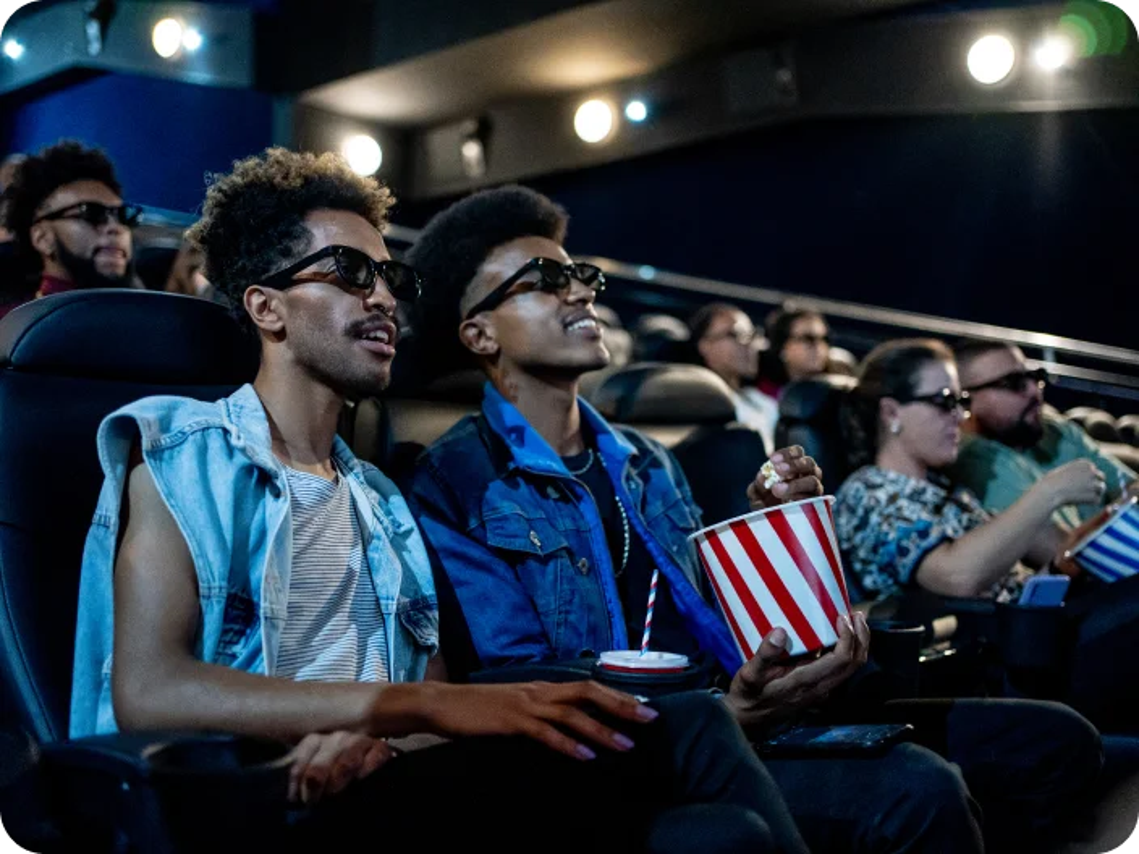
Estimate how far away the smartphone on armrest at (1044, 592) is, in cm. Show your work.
Edges: (1021, 590), (1068, 590)
Physical size ≈ 9.1 cm
Size in the image = 1068 − 1021 = 47 px
Focal length ≈ 1150 px
Distance = focal length × physical size / size in the image = 1150 × 9.1 / 47 = 222.7 cm
